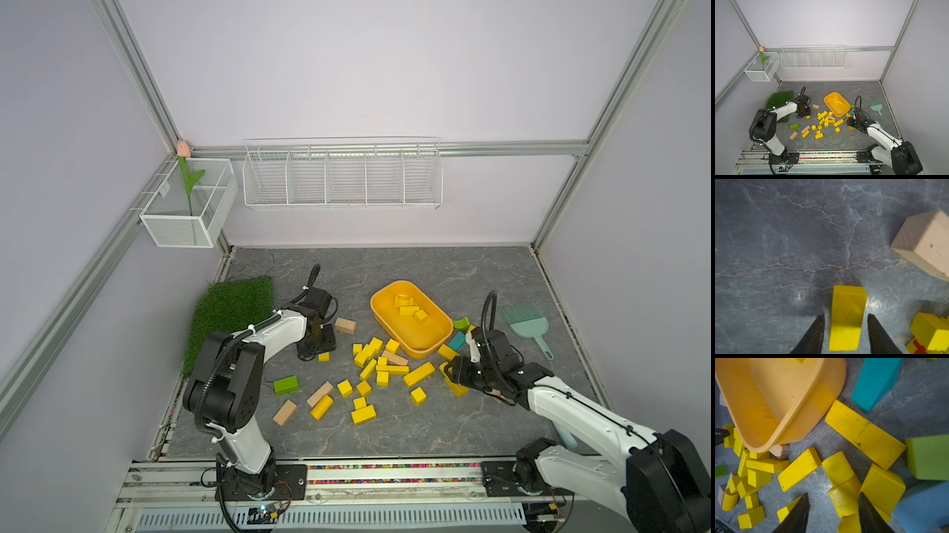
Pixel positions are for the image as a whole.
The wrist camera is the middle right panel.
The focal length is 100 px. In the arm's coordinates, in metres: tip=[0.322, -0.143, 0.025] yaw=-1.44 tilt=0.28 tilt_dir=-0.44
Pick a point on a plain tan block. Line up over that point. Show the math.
Plain tan block: at (936, 246)
Spot straight below the gripper: (843, 320)
Offset right in the picture ≈ 0.062 m
Offset up in the picture ≈ 0.066 m
Picture right, in the arm's axes = (cos(yaw), sin(yaw)) = (cos(-1.44), sin(-1.44)) = (0.130, -0.991)
Picture up, in the arm's axes = (-sin(yaw), cos(yaw)) = (0.991, 0.130)
Move = offset right · picture right + offset up · picture up = 0.062 · (0.130, -0.991) + 0.066 · (0.991, 0.130) = (0.073, -0.053) m
Goal = tip + move = (0.322, -0.143) + (0.073, -0.053) = (0.395, -0.196) m
Length of the move = √(0.073² + (-0.053)²) = 0.090 m
Lined up already (within 0.02 m)? 0.090 ≥ 0.02, so no
